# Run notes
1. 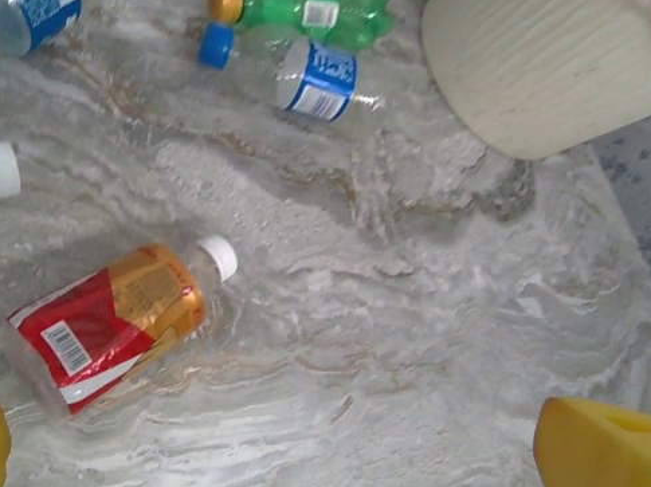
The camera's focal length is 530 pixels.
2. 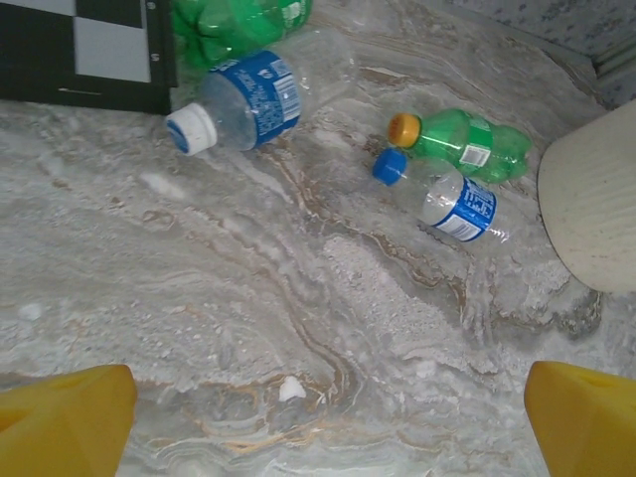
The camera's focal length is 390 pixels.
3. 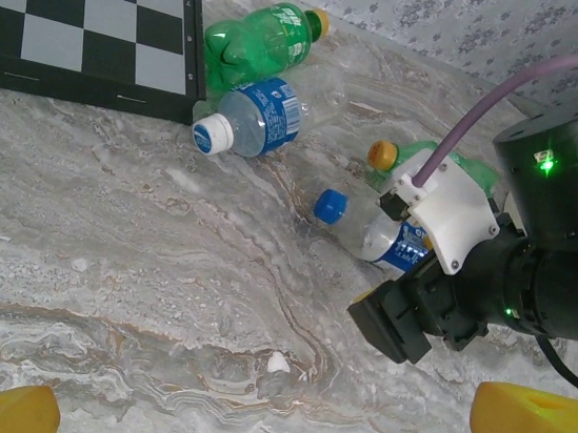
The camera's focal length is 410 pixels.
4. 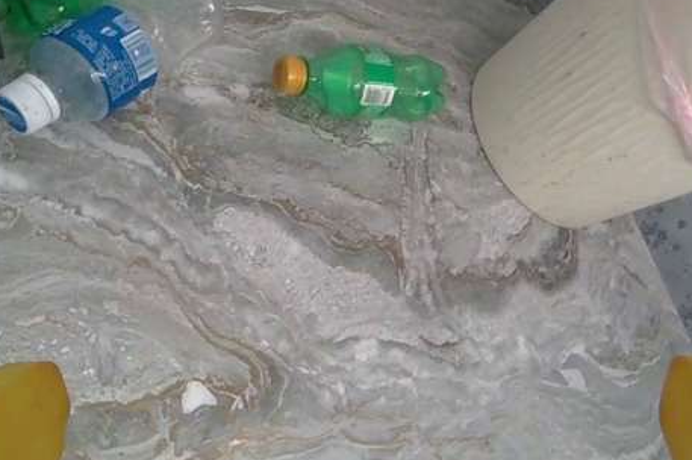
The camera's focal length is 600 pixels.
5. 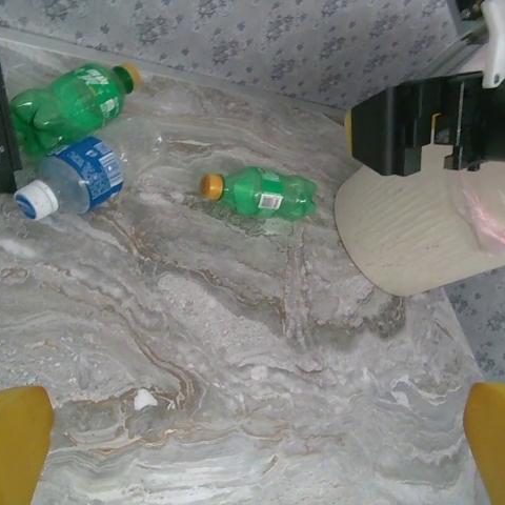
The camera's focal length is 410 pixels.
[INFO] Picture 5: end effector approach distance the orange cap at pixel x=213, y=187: 39.4 cm
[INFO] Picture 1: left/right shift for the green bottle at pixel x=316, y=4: right by 3.6 cm
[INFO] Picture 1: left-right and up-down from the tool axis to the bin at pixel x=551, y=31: right by 22.7 cm, up by 3.7 cm
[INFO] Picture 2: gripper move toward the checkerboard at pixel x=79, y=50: left by 15.5 cm, up by 7.4 cm, forward by 19.7 cm
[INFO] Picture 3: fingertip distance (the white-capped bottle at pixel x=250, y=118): 29.4 cm
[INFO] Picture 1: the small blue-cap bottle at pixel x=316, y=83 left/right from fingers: right by 3.5 cm
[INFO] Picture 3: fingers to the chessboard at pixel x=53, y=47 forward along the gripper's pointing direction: 26.8 cm
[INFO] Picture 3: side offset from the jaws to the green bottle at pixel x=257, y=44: left by 0.5 cm
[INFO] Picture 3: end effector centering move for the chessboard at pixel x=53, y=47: left by 15.5 cm, up by 7.8 cm
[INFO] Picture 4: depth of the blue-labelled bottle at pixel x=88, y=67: 35.0 cm
